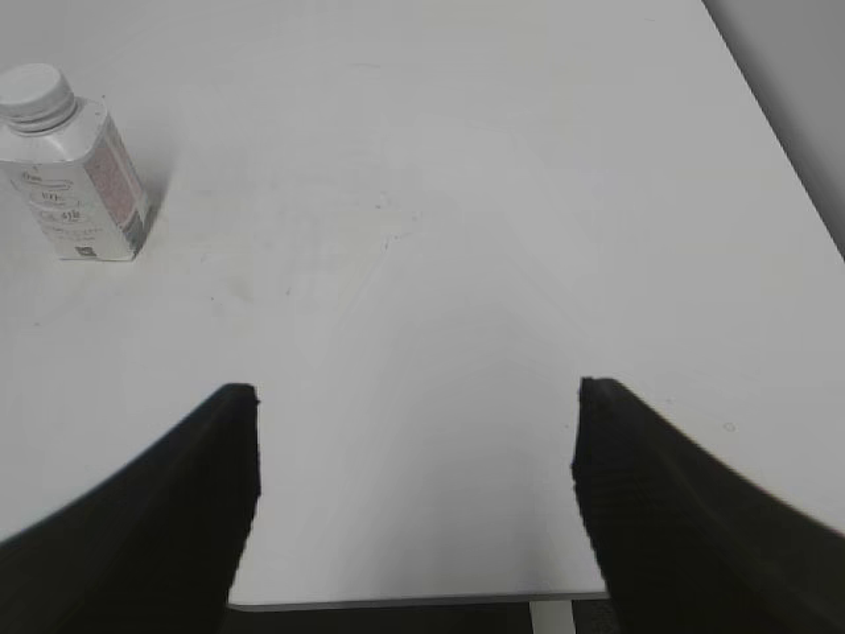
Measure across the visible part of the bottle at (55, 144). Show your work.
Real size: about 12.9 cm
Opposite edges: (20, 68), (109, 261)
Size in pixels = sqrt((109 - 20)^2 + (261 - 68)^2) = 213 px
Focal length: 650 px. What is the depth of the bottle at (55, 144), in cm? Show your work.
Depth = focal length * real size / size in pixels = 650 * 12.9 / 213 = 39.4 cm
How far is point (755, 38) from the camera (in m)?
0.586
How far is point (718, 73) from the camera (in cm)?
56.8
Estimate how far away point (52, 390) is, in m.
0.385
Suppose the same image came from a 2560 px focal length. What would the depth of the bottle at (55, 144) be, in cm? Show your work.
Depth = focal length * real size / size in pixels = 2560 * 12.9 / 213 = 155.0 cm
